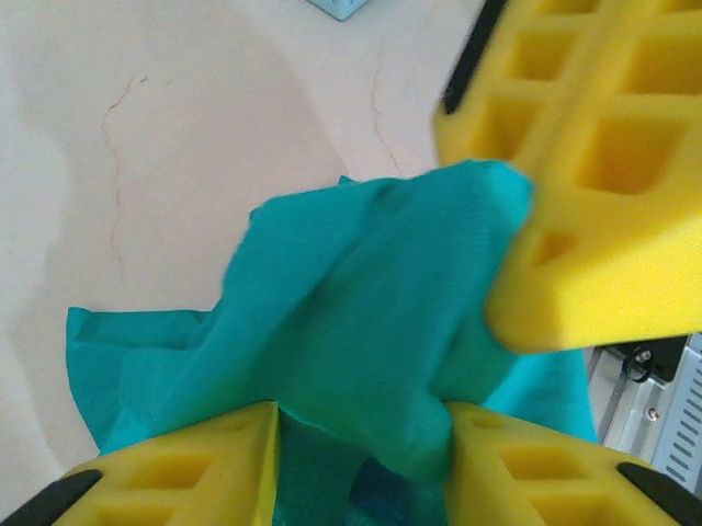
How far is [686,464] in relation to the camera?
361 millimetres

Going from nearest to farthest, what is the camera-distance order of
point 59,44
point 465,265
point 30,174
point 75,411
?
point 465,265 < point 75,411 < point 30,174 < point 59,44

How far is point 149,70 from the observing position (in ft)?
1.42

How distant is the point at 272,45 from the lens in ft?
1.54

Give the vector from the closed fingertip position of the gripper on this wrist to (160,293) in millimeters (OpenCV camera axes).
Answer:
(-159, -10, 260)

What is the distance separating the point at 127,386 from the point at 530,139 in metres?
0.32

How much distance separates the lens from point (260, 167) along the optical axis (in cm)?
41.0

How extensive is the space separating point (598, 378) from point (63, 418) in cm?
43.3

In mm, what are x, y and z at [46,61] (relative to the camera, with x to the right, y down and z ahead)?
(-300, -197, 420)

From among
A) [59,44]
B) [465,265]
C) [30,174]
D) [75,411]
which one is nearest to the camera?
[465,265]

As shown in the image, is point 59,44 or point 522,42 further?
point 59,44

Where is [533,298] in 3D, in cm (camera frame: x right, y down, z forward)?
(2.5, 0.5, 6.0)

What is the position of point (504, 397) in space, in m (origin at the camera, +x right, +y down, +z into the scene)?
(0.032, 0.028, 0.090)

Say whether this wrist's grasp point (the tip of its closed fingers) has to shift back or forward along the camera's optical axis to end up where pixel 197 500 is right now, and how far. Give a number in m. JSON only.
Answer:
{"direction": "back", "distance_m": 0.036}

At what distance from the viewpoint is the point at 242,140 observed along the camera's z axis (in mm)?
418

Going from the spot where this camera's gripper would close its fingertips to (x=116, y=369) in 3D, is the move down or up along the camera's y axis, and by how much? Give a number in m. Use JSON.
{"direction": "down", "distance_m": 0.044}

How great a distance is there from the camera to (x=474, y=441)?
2.84 inches

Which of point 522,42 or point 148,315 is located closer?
point 522,42

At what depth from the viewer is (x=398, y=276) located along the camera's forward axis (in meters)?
0.07

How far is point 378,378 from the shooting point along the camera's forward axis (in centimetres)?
7.6

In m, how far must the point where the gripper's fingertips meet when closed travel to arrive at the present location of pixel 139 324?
0.29

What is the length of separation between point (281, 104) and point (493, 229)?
419 millimetres

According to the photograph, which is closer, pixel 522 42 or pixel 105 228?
pixel 522 42

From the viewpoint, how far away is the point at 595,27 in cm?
6.2

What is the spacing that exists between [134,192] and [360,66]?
272 millimetres

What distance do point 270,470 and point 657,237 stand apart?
76mm

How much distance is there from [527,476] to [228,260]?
331 mm
